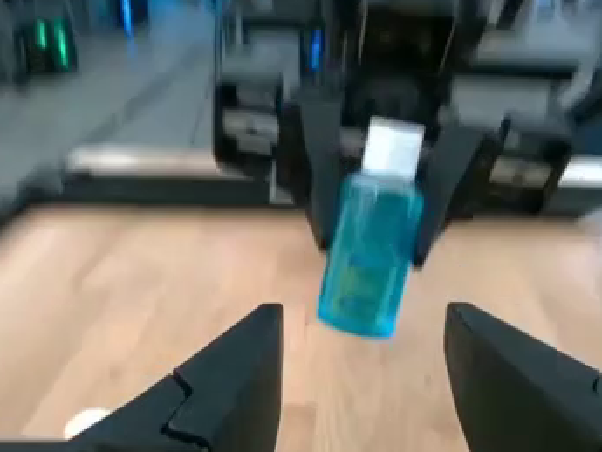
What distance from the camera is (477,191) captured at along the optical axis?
28.2 centimetres

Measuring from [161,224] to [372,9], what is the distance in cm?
41.8

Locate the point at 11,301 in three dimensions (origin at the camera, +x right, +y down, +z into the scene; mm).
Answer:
(-256, 67, 501)

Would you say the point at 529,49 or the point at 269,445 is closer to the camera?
the point at 269,445

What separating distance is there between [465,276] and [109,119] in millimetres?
3572

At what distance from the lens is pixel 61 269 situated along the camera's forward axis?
54.8 cm

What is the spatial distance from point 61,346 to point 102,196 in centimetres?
25.6

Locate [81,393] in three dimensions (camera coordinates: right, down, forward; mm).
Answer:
(-155, 118, 400)

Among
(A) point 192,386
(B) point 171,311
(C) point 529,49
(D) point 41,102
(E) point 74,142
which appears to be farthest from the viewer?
(D) point 41,102

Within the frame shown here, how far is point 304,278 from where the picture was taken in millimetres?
531

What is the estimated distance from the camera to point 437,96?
0.295m

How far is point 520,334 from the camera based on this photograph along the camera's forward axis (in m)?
0.089

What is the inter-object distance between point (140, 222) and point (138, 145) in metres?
2.779

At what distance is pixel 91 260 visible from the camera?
56.1 centimetres

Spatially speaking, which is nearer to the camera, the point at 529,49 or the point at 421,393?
the point at 421,393

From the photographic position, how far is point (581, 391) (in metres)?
0.068

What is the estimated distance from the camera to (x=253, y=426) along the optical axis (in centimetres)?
7.8

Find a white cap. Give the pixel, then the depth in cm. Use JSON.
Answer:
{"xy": [393, 149], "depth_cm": 23.1}
